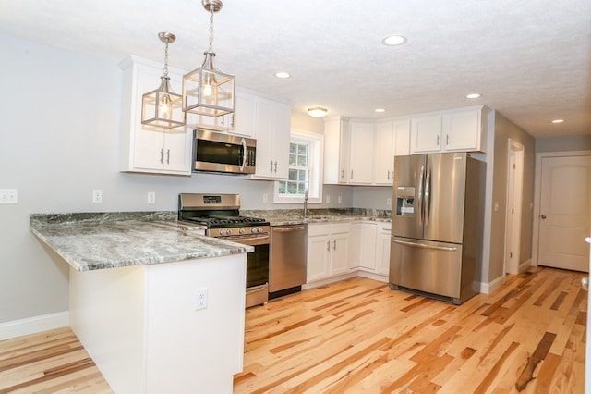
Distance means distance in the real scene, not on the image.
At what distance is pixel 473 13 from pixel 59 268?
11.8 ft

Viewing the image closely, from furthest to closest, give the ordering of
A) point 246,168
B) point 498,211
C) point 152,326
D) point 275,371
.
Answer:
point 498,211 > point 246,168 > point 275,371 > point 152,326

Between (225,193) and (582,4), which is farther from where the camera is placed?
(225,193)

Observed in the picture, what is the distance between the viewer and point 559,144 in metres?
6.05

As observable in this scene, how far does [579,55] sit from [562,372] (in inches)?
90.3

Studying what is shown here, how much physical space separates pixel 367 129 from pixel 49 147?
12.7 ft

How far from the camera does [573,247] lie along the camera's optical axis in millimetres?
5910

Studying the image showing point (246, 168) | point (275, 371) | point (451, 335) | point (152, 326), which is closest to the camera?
point (152, 326)

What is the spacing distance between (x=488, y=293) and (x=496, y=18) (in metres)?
3.39

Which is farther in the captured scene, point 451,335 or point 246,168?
point 246,168

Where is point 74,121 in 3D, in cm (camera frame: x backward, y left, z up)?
(-302, 186, 63)

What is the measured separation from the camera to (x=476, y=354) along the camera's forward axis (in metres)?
2.73

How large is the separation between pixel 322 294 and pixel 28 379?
2.78m

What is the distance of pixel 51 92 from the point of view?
9.55 ft

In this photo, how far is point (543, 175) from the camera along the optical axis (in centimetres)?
618

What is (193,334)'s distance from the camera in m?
1.89

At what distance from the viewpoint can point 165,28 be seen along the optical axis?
8.02 ft

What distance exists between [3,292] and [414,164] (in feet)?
13.5

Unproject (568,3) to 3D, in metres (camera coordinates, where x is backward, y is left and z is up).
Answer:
(-1.99, -1.51, 1.07)

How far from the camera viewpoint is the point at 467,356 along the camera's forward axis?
2.70 metres

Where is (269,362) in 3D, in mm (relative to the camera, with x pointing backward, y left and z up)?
(-2506, 183, -1148)

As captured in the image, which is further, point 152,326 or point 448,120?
point 448,120

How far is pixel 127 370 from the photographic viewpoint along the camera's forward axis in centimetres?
189
